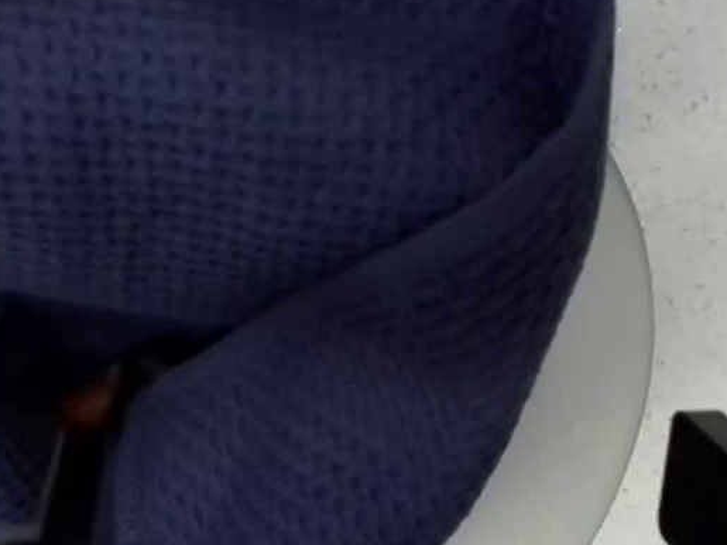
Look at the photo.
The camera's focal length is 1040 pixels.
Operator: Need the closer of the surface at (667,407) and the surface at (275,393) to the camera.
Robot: the surface at (275,393)
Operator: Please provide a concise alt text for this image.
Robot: A close-up view of folded dark blue woven fabric over a smooth, pale, rounded object on a speckled light surface.
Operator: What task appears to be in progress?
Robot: Apparently handling or wiping with a cloth
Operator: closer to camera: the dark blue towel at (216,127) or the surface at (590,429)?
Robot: the dark blue towel at (216,127)
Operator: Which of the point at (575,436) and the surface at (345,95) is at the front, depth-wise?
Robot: the surface at (345,95)
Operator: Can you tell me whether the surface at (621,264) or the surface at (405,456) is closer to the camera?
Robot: the surface at (405,456)
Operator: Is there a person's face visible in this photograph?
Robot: No, there is no face visible in the photograph.
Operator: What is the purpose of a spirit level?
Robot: Checking whether a surface is horizontal or vertical
